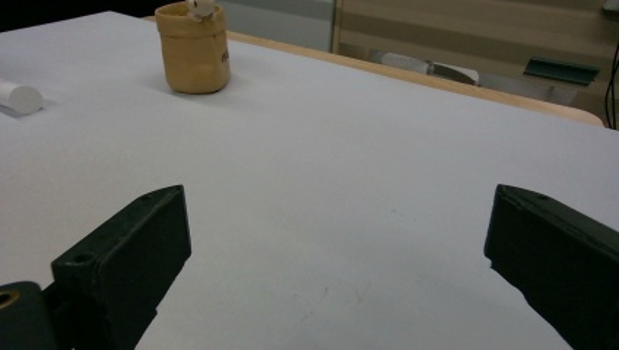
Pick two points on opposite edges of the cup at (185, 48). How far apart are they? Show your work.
Physical size ≈ 6.7 cm
Edge pixels: (163, 53), (227, 41)
Size in the image = √((227 - 163)² + (53 - 41)²) = 65 px
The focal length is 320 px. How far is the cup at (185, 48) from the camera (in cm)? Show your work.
Distance from the camera = focal length × physical size / size in the image = 320 × 6.7 / 65 = 33.0 cm
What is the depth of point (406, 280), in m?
0.179
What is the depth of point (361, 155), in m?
0.272
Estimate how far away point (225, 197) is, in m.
0.224
